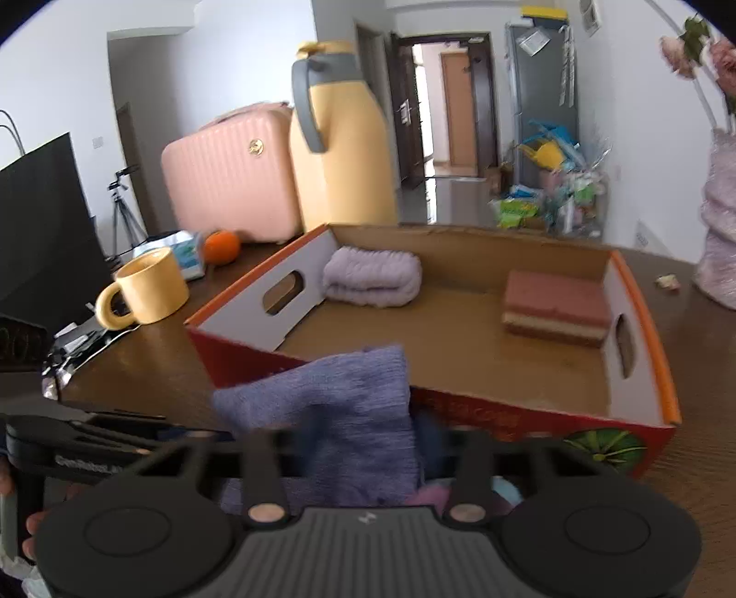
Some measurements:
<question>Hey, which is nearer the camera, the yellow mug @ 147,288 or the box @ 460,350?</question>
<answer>The closer one is the box.</answer>
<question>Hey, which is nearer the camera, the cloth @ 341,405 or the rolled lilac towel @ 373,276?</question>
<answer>The closer one is the cloth.</answer>
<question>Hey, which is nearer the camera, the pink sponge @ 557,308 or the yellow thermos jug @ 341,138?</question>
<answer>The closer one is the pink sponge.</answer>
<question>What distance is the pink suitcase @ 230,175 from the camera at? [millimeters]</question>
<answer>Roughly 498 millimeters.</answer>
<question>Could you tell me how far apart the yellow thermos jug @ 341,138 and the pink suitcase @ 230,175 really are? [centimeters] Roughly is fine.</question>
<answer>About 23 centimeters.</answer>
